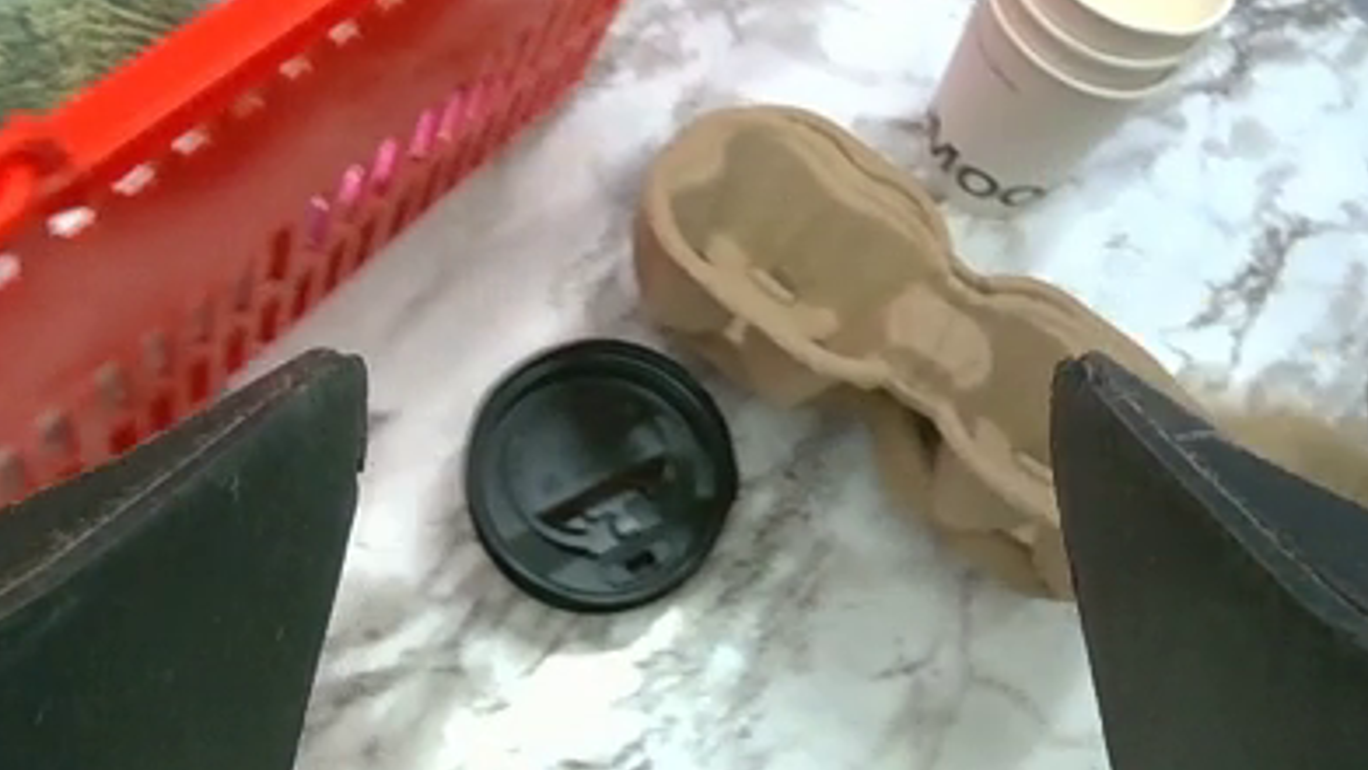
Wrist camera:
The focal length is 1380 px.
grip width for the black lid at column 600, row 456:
9.2 cm.
